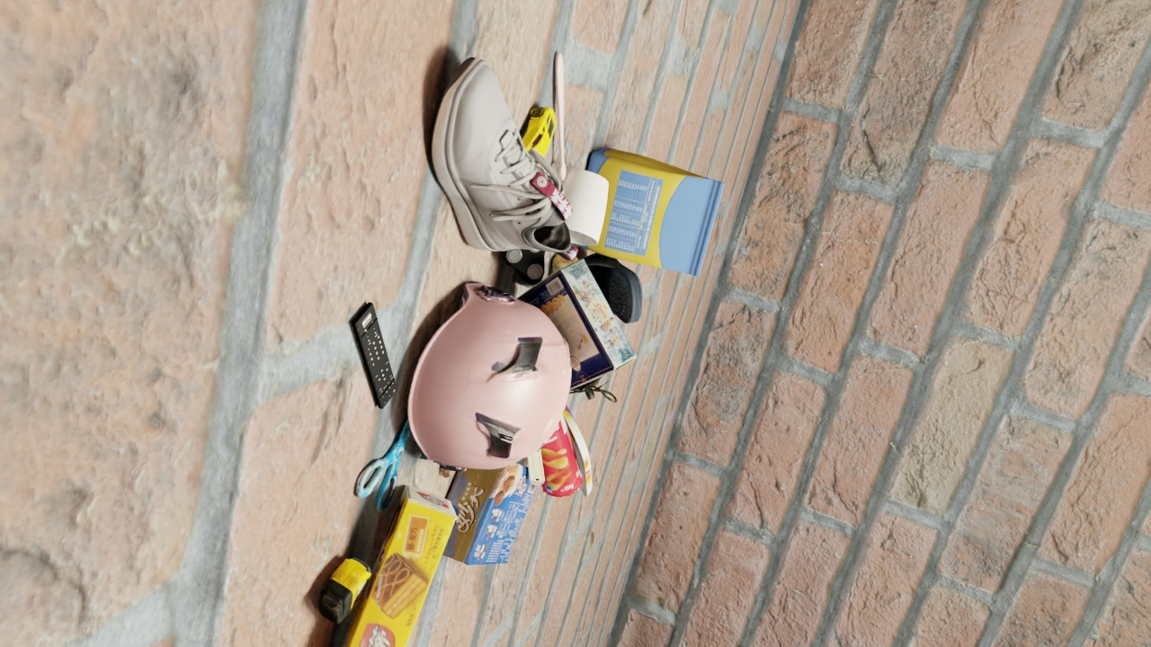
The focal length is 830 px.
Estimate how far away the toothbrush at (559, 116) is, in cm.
108.0
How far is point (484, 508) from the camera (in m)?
1.208
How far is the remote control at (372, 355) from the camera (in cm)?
83.7
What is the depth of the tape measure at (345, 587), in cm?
90.5
